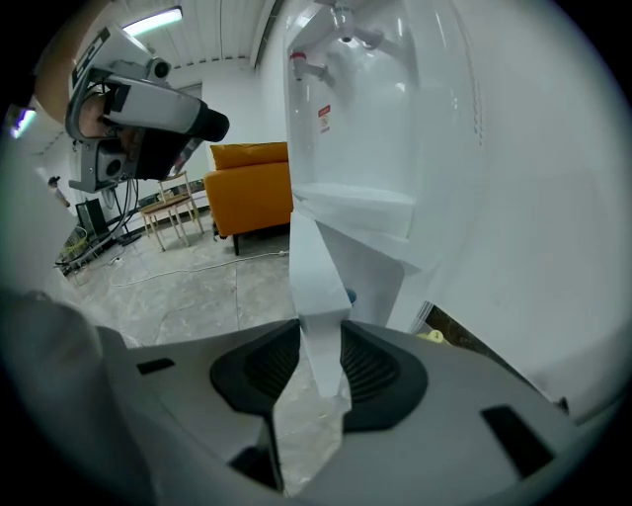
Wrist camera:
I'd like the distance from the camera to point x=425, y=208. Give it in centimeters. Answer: 10.5 centimeters
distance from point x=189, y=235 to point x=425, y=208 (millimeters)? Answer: 1963 millimeters
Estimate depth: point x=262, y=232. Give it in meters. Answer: 1.258 meters
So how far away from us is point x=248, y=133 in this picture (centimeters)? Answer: 193.6 centimeters
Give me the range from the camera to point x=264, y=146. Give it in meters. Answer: 0.739 meters
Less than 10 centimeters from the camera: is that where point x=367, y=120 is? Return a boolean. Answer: false
